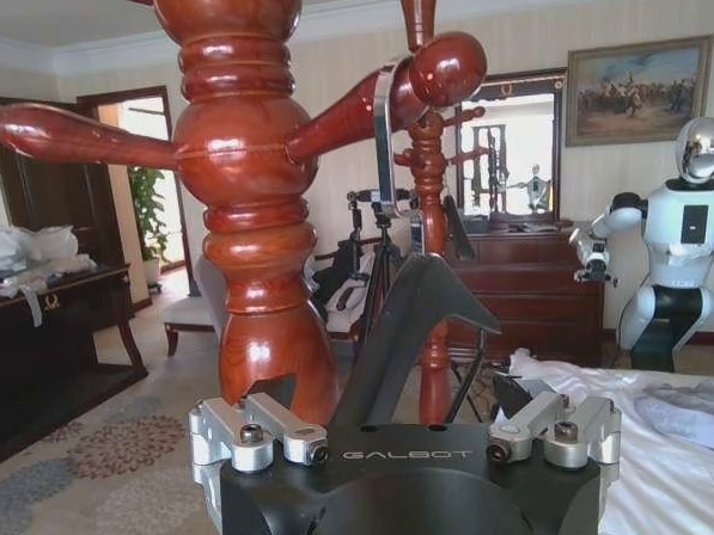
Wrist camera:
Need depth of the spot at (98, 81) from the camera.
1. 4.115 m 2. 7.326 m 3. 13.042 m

1

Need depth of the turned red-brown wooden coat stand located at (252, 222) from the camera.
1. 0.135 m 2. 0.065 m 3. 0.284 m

3

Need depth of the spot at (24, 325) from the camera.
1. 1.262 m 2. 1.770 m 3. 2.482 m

3

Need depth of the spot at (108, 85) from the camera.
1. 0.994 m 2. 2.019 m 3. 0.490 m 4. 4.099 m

4

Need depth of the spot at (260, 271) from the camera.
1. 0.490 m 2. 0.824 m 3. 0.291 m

3

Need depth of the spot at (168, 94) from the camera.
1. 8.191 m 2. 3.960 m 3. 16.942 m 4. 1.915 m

2

